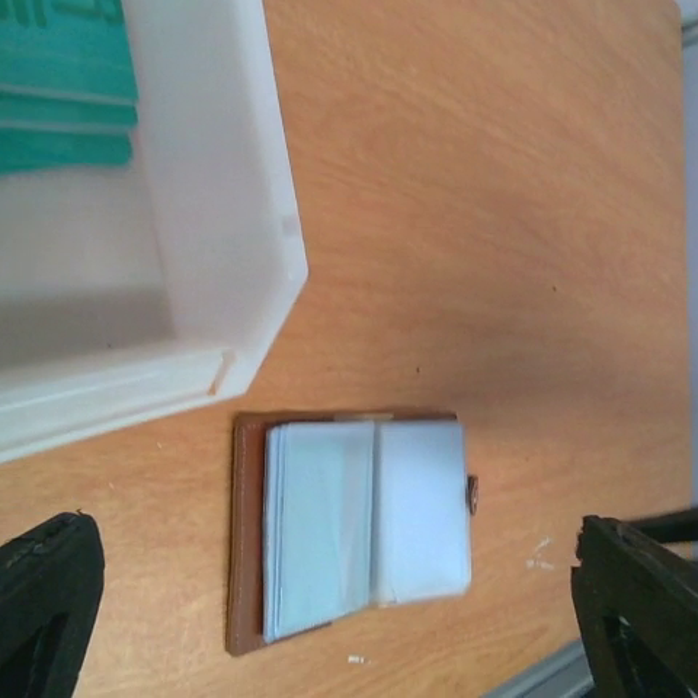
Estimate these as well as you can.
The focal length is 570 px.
Suppose the arm on whichever side of the frame is closer handles the white bin at column 54, row 309. Is that the right-side arm?
no
Which of right or left would make the claim 'the teal credit card at column 57, row 50 isn't on the gripper's ___' the truth, judging by the camera view?
right
